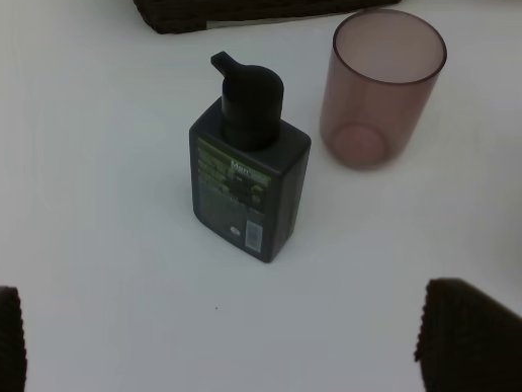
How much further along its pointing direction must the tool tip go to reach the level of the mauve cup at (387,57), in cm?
~29.9 cm
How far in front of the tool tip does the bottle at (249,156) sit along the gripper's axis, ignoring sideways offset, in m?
~0.195 m
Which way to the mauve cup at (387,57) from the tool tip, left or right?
right
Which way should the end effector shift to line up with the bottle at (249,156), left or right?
right
